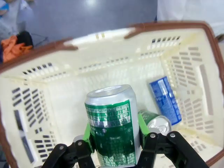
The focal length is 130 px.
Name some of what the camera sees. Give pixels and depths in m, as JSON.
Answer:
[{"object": "blue can", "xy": [164, 99], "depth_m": 0.306}]

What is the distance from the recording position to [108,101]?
106 mm

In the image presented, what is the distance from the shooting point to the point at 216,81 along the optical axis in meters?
0.165

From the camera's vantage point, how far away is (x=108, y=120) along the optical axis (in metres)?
0.107

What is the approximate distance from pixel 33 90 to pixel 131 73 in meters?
0.260

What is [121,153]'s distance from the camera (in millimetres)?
108

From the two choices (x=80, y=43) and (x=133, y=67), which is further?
(x=133, y=67)

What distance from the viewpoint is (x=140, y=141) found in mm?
121

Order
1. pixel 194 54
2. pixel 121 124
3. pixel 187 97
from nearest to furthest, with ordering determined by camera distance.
1. pixel 121 124
2. pixel 194 54
3. pixel 187 97

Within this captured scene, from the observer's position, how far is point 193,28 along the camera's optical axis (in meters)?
0.171

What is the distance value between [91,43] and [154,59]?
0.789 ft

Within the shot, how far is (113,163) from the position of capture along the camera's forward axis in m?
0.110

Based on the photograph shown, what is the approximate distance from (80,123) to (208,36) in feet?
1.168

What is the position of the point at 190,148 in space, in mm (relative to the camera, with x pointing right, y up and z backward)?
(66, -51, -80)

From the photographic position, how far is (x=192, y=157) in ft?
0.234

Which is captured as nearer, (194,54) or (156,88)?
(194,54)

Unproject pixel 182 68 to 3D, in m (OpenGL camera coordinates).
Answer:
(0.176, 0.045, -0.271)

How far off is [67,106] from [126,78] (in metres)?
0.182
